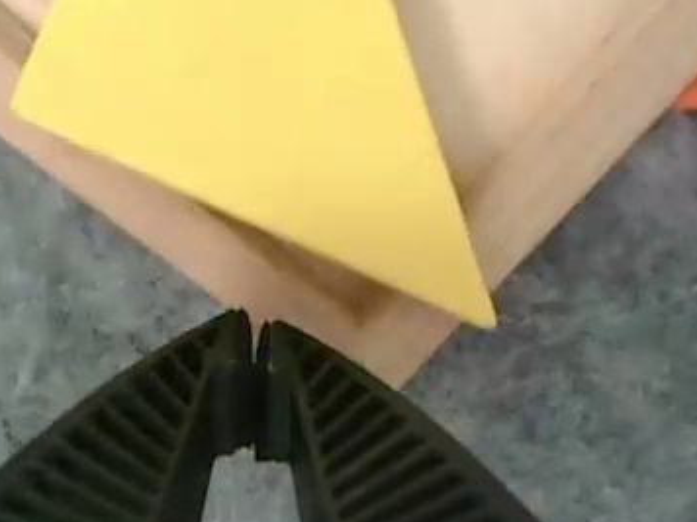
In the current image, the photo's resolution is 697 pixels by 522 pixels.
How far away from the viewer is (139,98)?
4.18 inches

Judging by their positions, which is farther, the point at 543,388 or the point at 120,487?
the point at 543,388

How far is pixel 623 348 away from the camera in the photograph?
5.60 inches

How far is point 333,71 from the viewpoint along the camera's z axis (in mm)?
107

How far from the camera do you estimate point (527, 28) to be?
4.80 inches

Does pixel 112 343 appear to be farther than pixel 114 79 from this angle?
Yes

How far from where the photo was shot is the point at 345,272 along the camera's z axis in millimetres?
131

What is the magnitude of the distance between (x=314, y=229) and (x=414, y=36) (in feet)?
0.106

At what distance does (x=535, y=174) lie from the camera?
0.399 feet

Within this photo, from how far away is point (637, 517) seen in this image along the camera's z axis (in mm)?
153

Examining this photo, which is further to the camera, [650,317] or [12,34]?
[650,317]

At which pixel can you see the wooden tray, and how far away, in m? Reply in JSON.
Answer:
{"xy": [596, 133], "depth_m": 0.120}

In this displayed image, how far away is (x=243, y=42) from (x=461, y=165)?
0.039 meters

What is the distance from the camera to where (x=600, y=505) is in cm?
15.2

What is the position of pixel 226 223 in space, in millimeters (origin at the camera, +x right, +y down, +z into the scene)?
(-17, -5, 122)

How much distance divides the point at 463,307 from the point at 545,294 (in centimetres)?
2.8

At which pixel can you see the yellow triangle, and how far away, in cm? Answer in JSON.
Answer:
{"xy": [245, 67], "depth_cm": 10.6}

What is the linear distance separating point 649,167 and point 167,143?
0.072 metres

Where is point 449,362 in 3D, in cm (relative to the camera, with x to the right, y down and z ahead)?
(1.6, 1.6, 14.1)
